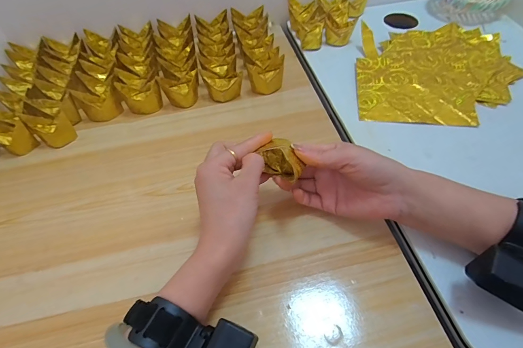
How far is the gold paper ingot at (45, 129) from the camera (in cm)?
41.3
